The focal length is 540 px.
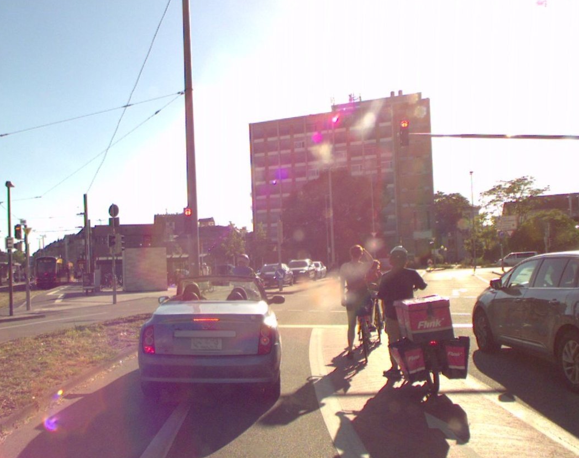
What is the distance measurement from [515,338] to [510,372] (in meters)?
0.71

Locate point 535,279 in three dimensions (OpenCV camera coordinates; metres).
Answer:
(3.29, 0.73, 8.21)

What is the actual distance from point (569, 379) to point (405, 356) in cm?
204

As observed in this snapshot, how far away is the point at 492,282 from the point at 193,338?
5.24 meters

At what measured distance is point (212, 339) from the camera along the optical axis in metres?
5.75

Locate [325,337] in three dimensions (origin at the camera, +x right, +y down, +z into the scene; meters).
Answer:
(0.63, 2.25, 11.45)

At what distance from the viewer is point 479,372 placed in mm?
7844

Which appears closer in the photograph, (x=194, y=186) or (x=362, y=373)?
(x=362, y=373)

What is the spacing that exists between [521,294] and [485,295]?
1333 mm

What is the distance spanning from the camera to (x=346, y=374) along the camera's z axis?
24.7 feet

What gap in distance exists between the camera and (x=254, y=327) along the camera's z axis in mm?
5893

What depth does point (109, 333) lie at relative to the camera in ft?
34.6

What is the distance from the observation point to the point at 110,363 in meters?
7.73

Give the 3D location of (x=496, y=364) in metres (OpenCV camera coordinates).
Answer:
(2.95, 2.00, 8.53)

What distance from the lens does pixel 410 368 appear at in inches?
249

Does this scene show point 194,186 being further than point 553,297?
Yes

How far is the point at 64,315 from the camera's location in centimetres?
1807

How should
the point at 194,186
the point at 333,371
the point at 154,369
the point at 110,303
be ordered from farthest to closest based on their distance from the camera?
the point at 110,303 → the point at 194,186 → the point at 333,371 → the point at 154,369

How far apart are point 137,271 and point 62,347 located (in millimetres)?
25510

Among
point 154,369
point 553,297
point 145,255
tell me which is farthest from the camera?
point 145,255

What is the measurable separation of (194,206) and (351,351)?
353 inches

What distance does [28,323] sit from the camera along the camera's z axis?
14.7m

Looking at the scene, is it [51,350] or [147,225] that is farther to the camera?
[147,225]
